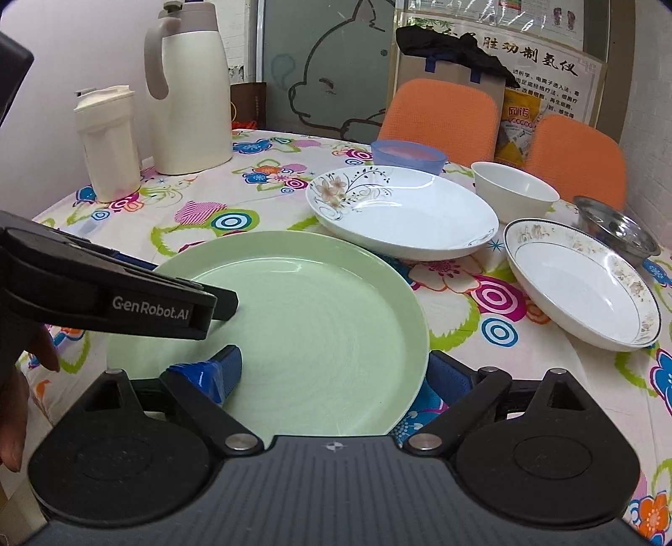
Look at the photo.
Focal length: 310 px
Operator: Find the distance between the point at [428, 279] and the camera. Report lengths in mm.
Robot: 233 millimeters
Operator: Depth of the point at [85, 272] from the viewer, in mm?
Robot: 66 millimeters
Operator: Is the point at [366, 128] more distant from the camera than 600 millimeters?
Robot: Yes
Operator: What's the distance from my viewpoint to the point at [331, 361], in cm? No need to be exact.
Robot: 15 centimeters
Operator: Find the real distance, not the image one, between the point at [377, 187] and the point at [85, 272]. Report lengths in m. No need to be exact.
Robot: 0.32 meters
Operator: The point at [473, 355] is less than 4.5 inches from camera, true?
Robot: No
